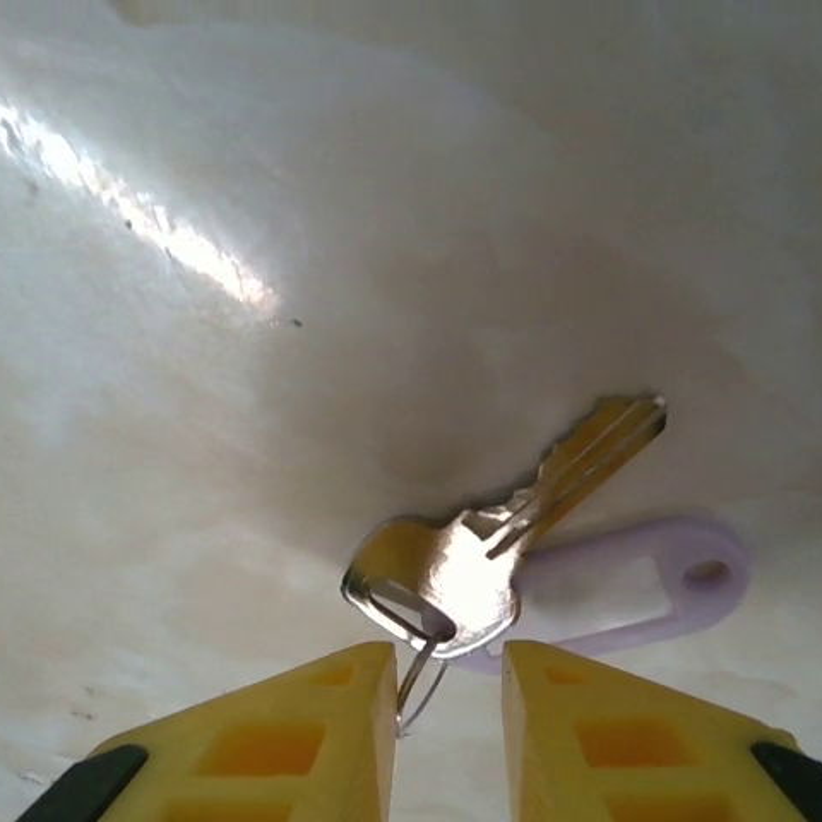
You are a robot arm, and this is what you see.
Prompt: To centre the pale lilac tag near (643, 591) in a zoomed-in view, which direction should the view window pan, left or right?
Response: right

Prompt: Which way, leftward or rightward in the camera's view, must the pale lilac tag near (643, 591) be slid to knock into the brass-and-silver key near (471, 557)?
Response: leftward

